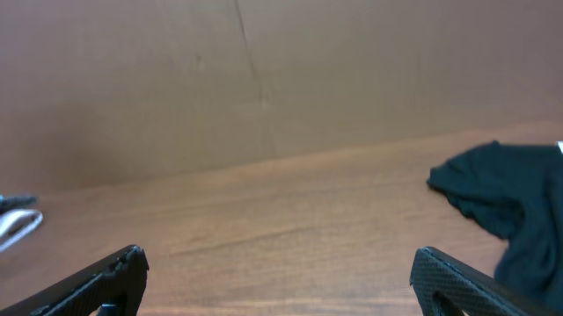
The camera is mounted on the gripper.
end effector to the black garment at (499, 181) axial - 258 mm
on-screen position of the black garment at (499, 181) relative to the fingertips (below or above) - Above
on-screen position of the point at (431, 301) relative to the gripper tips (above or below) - Below
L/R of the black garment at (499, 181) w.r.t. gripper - Right
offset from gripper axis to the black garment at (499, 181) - Right by 291 mm; down by 114 mm
